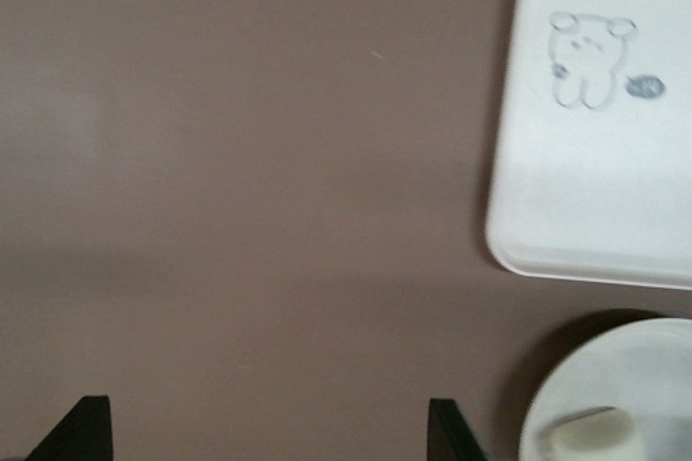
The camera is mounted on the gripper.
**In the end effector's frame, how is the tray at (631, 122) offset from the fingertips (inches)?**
right: 9.5; up: 4.6; forward: 8.8

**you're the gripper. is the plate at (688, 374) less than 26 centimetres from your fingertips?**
No.

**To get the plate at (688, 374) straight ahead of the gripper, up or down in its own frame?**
down

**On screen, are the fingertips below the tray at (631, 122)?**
Yes.

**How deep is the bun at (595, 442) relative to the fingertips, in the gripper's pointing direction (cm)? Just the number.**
23.6

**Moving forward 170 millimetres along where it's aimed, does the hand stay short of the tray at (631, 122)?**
Yes.

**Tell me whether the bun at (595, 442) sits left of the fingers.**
No.

